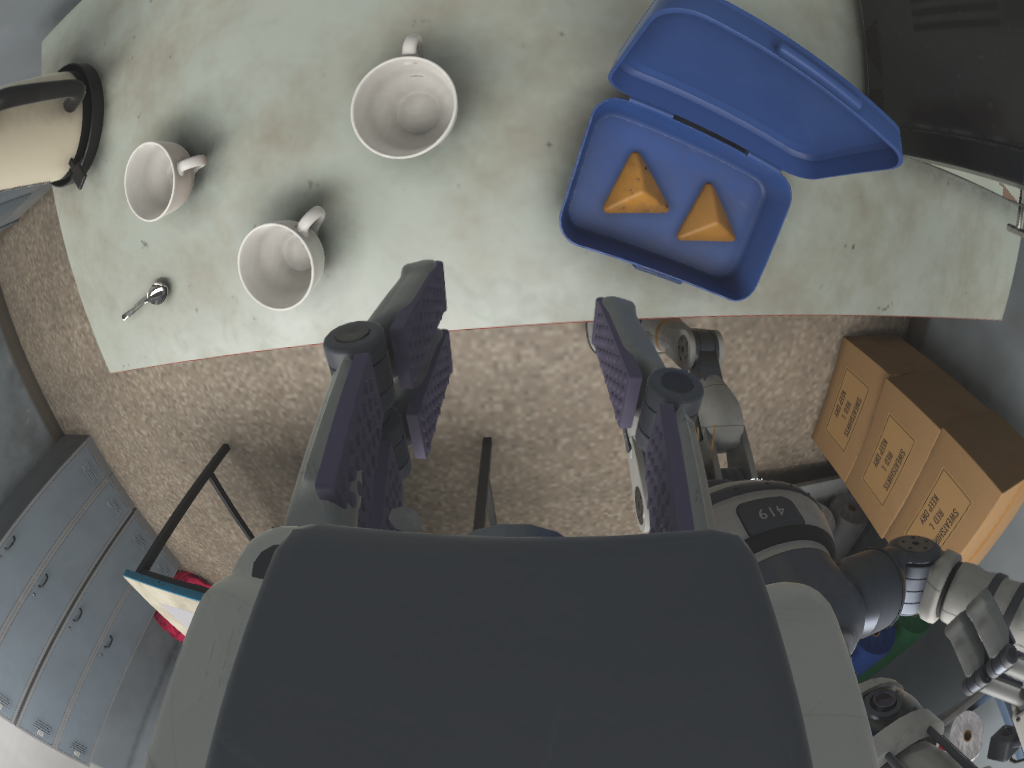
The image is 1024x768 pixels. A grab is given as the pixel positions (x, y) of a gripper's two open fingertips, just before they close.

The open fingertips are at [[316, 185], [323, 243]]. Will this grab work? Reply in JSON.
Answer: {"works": false, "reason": "finger_hits_object"}

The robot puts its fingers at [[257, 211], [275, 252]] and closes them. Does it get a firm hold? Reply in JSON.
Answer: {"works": true}

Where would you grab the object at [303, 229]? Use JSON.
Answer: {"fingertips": [[302, 211], [320, 297]]}

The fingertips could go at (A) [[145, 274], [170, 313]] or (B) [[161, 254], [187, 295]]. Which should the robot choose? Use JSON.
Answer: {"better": "A", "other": "misses"}

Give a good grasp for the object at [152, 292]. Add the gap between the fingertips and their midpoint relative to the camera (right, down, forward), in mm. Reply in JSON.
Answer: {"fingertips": [[148, 281], [168, 308]], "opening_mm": 50, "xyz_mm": [-466, -117, 406]}

